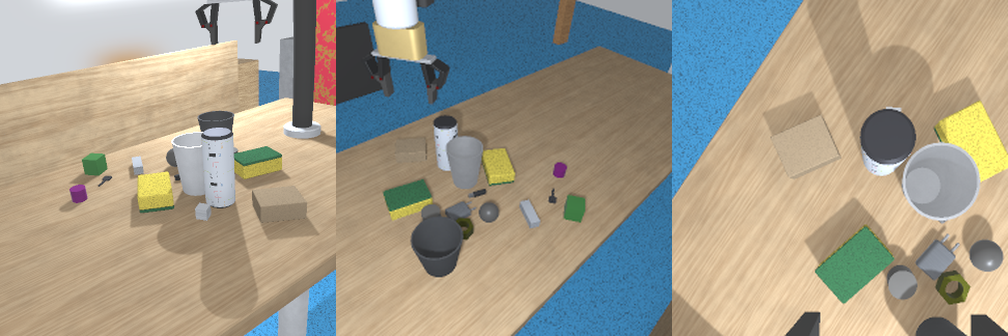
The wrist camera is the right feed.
**Question:** At what distance from the camera does the plug located at x=936, y=259 appear (inches)? Number only.
**Answer:** 13.4

**Question:** 20 in — is the can located at x=886, y=140 closer than that to the camera? Write 1 for yes and 0 for no.
**Answer:** 1

**Question:** Give me the direct distance from the cup located at x=941, y=181 to the can located at x=886, y=140. I need it in inches. Number only.
**Answer:** 6.1

**Question:** Depth to the cylinder located at x=902, y=282, please. I need it in inches. Number only.
**Answer:** 13.1

**Question:** Is the ball located at x=986, y=255 in excess of 9.5 in from the lens? Write 1 for yes and 0 for no.
**Answer:** 1

